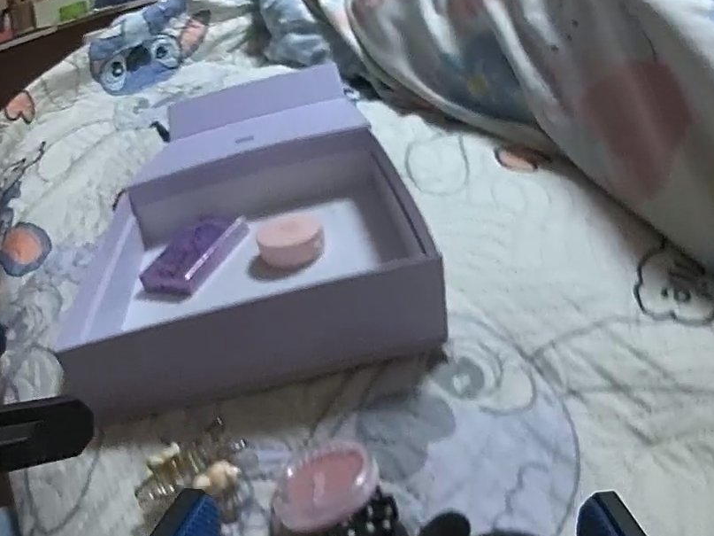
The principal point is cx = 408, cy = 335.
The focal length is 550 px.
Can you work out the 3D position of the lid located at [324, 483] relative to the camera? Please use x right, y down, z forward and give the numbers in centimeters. (-3.4, 6.1, 24.0)
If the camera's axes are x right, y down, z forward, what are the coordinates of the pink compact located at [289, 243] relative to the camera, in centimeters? (-7.7, -7.2, 36.9)
